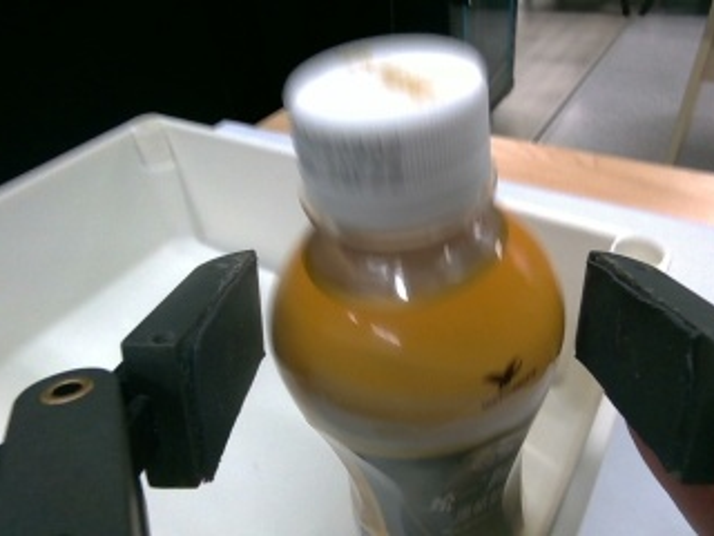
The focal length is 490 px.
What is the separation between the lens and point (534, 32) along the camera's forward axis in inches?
101.99

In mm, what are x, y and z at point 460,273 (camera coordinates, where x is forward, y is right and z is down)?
(68, 15, 1)

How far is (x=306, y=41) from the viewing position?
50.44 inches

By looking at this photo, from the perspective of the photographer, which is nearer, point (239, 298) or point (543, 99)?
point (239, 298)

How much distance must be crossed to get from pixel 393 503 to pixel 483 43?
167.5 centimetres

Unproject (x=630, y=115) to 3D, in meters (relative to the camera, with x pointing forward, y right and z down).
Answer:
(1.750, 1.033, -0.579)

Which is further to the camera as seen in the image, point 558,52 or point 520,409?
point 558,52

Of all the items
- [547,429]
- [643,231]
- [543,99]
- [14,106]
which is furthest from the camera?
[543,99]

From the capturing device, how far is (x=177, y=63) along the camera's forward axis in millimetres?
1164

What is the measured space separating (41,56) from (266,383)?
0.982 meters

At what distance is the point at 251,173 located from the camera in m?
0.269

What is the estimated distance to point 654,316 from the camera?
0.236ft

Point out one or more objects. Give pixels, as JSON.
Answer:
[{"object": "white ribbed cap", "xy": [396, 146]}]

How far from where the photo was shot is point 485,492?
10.4 cm

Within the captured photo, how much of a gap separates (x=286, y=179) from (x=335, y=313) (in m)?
0.193

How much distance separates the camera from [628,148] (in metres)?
1.583

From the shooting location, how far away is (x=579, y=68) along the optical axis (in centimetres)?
213.8

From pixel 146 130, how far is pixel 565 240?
247 millimetres
